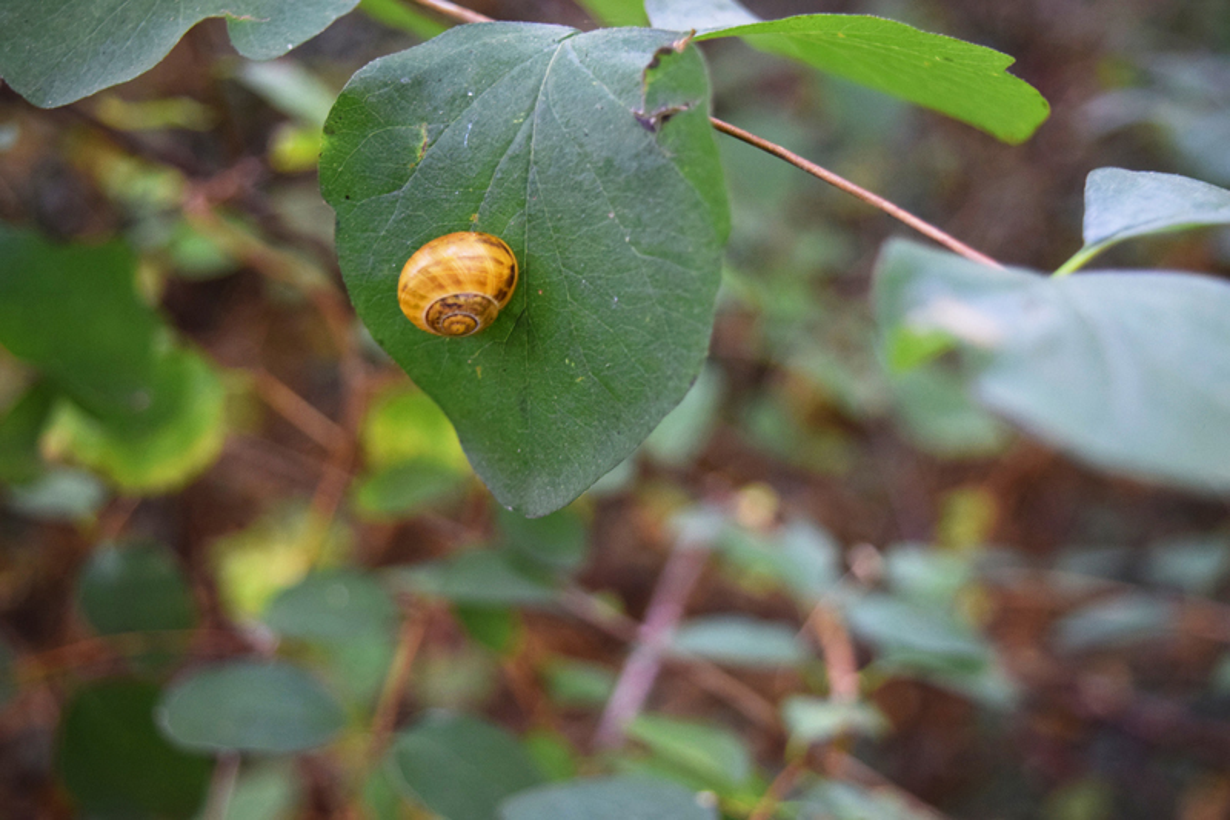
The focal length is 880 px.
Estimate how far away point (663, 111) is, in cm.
9.1
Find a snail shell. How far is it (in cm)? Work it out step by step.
Pixel: (457, 283)
Endpoints: (402, 310), (515, 257)
Apparent span = √((515 - 402)² + (310 - 257)²) = 125 px
Real span ≈ 1.4 cm
Depth = focal length · real span / apparent span = 880 · 1.4 / 125 = 9.9 cm
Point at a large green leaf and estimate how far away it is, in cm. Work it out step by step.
Pixel: (565, 226)
Endpoints: (491, 23), (592, 480)
Apparent span = √((592 - 491)² + (480 - 23)²) = 468 px
Real span ≈ 5.3 cm
Depth = focal length · real span / apparent span = 880 · 5.3 / 468 = 10.0 cm
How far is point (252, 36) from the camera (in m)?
0.104
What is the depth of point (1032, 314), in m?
0.093
